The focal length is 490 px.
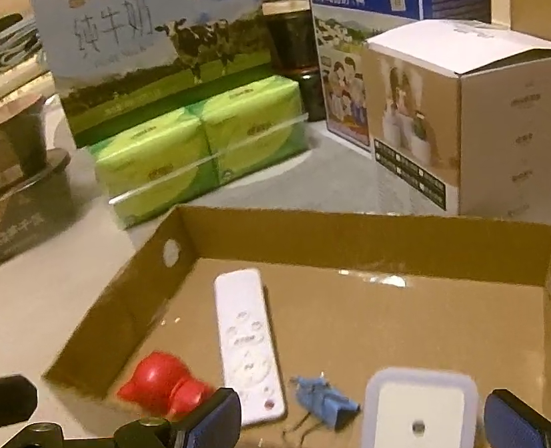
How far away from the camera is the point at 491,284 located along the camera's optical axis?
376mm

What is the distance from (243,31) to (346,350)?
1.375ft

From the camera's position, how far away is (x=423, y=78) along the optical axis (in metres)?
0.332

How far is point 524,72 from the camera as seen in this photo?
0.316m

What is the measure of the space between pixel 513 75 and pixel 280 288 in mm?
256

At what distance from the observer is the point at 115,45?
1.753ft

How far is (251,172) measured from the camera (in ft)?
2.037

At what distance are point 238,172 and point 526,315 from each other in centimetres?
38.1

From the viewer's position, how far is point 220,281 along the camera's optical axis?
420 millimetres

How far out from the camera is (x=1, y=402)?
6.39 inches

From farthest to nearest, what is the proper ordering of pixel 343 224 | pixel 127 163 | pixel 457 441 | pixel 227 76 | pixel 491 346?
pixel 227 76, pixel 127 163, pixel 343 224, pixel 491 346, pixel 457 441

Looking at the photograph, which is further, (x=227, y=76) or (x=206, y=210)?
(x=227, y=76)

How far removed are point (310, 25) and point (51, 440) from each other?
64.5cm

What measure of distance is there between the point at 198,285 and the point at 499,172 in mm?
279

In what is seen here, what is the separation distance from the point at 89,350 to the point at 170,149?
0.268 meters

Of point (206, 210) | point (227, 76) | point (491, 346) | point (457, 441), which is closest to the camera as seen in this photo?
point (457, 441)

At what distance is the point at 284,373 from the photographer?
35.2cm

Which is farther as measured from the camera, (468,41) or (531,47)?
(468,41)

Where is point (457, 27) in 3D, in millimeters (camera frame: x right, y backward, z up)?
(147, -383, 172)

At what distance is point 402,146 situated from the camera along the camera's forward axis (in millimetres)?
399

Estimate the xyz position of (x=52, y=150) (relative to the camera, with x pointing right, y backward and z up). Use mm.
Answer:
(-309, -636, 105)

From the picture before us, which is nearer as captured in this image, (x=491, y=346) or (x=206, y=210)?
(x=491, y=346)

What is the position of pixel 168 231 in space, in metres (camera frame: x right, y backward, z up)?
(-0.098, -0.449, -0.005)
